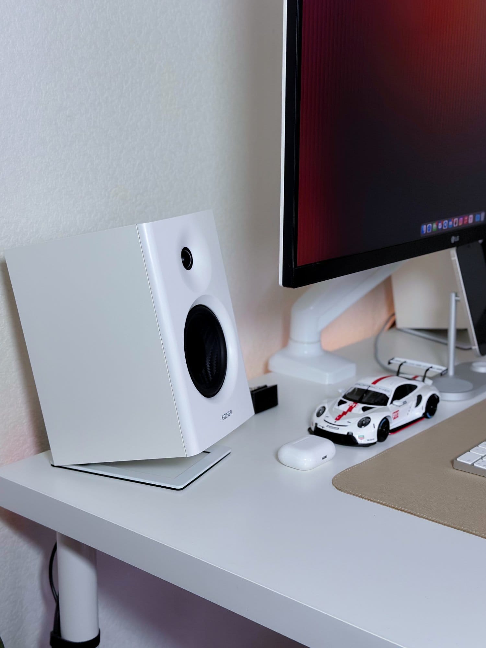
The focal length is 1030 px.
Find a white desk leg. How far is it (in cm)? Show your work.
Pixel: (77, 590)
Opposite edges: (71, 538), (81, 641)
Span in pixels = sqrt((81 - 71)^2 + (641 - 538)^2) = 103 px
Physical span ≈ 10.7 cm
Depth = focal length * physical span / span in pixels = 1030 * 10.7 / 103 = 107.0 cm
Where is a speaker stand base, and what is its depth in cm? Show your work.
Pixel: (158, 468)
Opposite edges: (52, 464), (228, 453)
Span in pixels = sqrt((228 - 52)^2 + (464 - 453)^2) = 176 px
Physical span ≈ 17.7 cm
Depth = focal length * physical span / span in pixels = 1030 * 17.7 / 176 = 103.6 cm
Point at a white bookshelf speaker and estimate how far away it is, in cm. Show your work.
Pixel: (132, 341)
Opposite edges: (97, 232), (169, 456)
Span in pixels = sqrt((169 - 97)^2 + (456 - 232)^2) = 235 px
Physical span ≈ 22.6 cm
Depth = focal length * physical span / span in pixels = 1030 * 22.6 / 235 = 99.1 cm
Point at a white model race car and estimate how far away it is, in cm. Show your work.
Pixel: (376, 407)
Opposite edges: (311, 433), (444, 369)
Span in pixels = sqrt((444 - 311)^2 + (433 - 369)^2) = 148 px
Physical span ≈ 16.0 cm
Depth = focal length * physical span / span in pixels = 1030 * 16.0 / 148 = 111.4 cm
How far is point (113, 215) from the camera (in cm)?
117.6
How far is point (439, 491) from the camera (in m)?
0.989
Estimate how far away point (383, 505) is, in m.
0.970
